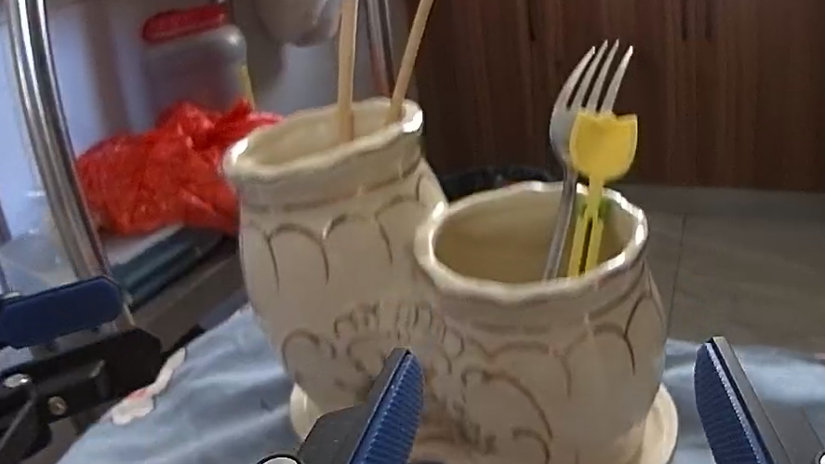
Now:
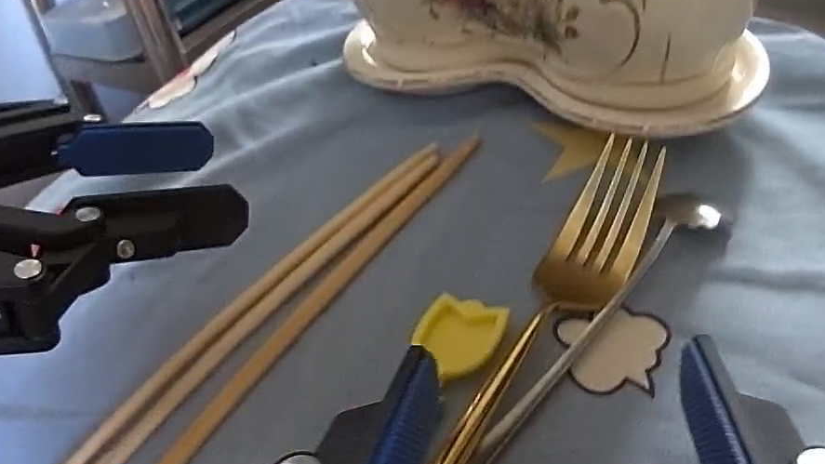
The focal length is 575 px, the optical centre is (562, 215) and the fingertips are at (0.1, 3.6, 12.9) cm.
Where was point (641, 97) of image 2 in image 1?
out of view
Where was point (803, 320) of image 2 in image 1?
out of view
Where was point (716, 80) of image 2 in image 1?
[628, 452]
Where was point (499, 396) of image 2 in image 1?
out of view
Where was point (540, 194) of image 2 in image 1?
out of view
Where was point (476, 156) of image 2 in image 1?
out of view
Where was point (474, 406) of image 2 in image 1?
out of view
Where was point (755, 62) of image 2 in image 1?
[664, 422]
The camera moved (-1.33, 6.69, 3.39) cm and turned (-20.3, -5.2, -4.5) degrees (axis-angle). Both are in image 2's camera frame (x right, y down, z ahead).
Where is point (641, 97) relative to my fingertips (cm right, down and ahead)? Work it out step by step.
In image 1: out of view, so can't triangulate
Depth ≈ 18.9 cm
Right of the camera = (x − centre x) × depth ÷ focal length = (641 − 562) × 18.9 ÷ 575 = 2.6 cm
Down from the camera = (y − centre y) × depth ÷ focal length = (97 − 215) × 18.9 ÷ 575 = -3.9 cm
Offset = (right, down, depth) − fingertips = (2.6, -3.9, 18.9) − (0.1, 3.6, 12.9) = (2.5, -7.5, 6.0) cm
Would closing now pinch that exact spot? no
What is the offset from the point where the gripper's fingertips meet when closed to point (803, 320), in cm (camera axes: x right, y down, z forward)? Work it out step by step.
In image 1: out of view, so can't triangulate
Depth ≈ 15.2 cm
Right of the camera ≈ 6.9 cm
Down from the camera ≈ 3.0 cm
Offset = (right, down, depth) − fingertips = (6.9, 3.0, 15.2) − (0.1, 3.6, 12.9) = (6.8, -0.6, 2.3) cm
Would closing now pinch that exact spot? no
